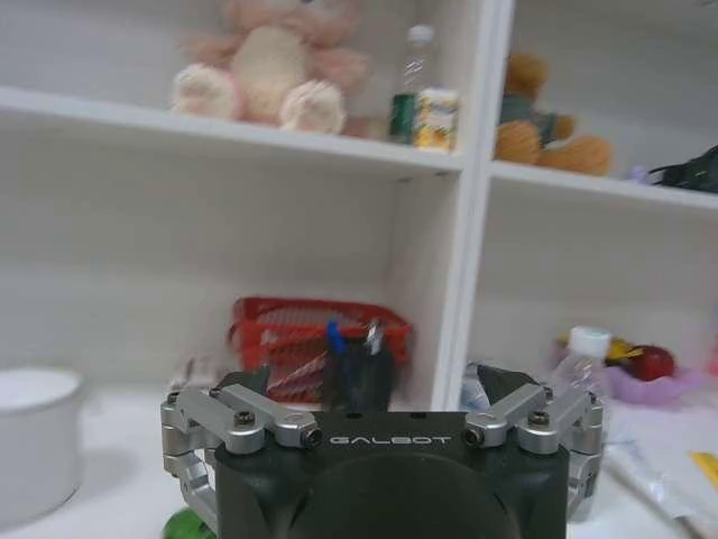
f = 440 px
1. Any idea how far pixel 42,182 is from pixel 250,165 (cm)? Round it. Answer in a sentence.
Taking depth into account, pixel 42,182 and pixel 250,165 are 30 centimetres apart.
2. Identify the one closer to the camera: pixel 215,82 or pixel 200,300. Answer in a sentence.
From the camera's viewpoint, the closer of pixel 215,82 and pixel 200,300 is pixel 215,82.
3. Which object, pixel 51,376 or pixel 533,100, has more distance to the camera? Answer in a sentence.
Between pixel 51,376 and pixel 533,100, the more distant from the lens is pixel 533,100.
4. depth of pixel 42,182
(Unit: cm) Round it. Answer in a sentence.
Relative to the camera, pixel 42,182 sits at a depth of 63 centimetres.
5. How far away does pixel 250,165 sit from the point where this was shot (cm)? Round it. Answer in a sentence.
The camera sees pixel 250,165 at a depth of 69 centimetres.
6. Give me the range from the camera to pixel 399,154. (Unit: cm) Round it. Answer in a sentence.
The range from the camera to pixel 399,154 is 50 centimetres.
